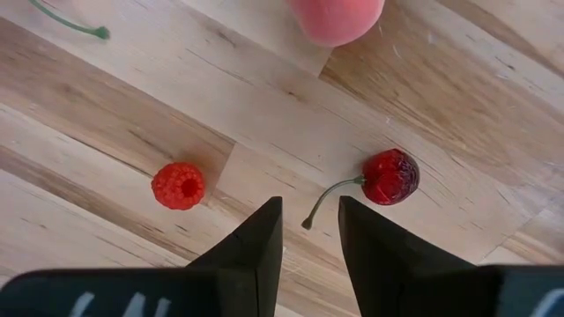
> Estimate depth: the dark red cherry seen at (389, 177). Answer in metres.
0.12 m from the camera.
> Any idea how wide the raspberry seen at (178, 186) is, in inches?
The raspberry seen at (178, 186): about 1 in.
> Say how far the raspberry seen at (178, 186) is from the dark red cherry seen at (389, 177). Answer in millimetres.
Somewhere around 93 mm.
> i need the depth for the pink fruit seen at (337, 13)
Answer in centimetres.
Looks like 9 cm.
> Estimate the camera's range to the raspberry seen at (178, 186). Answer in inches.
Estimated at 5 in.
